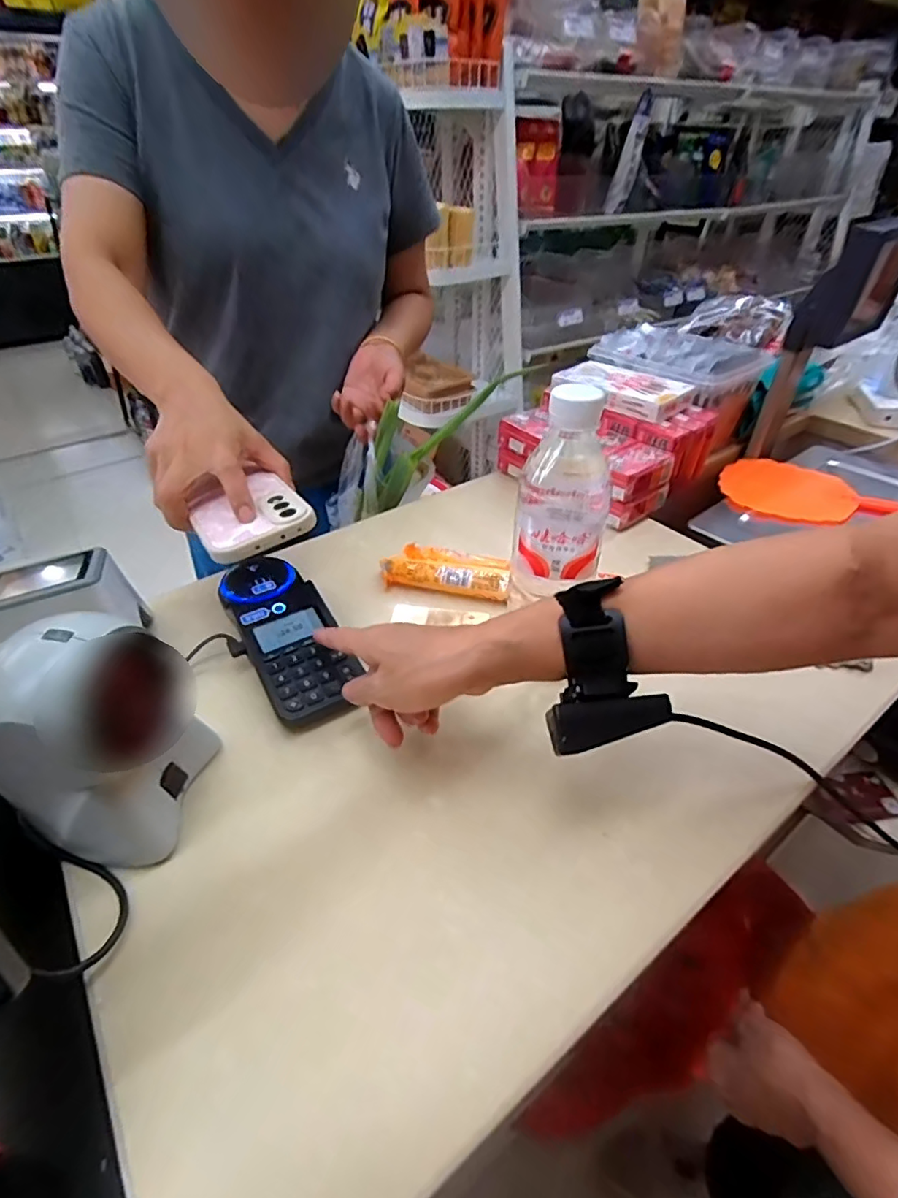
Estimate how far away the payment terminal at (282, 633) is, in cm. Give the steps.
Edges: (251, 559), (333, 718)
Real span ≈ 15.6 cm
Apparent span = √((333 - 251)² + (718 - 559)²) = 179 px
Focal length ≈ 550 px
Distance from the camera = focal length × real span / apparent span = 550 × 15.6 / 179 = 47.9 cm
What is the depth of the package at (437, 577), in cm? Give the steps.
Edges: (380, 563), (509, 582)
Real span ≈ 13.0 cm
Apparent span = √((509 - 380)² + (582 - 563)²) = 130 px
Distance from the camera = focal length × real span / apparent span = 550 × 13.0 / 130 = 55.0 cm
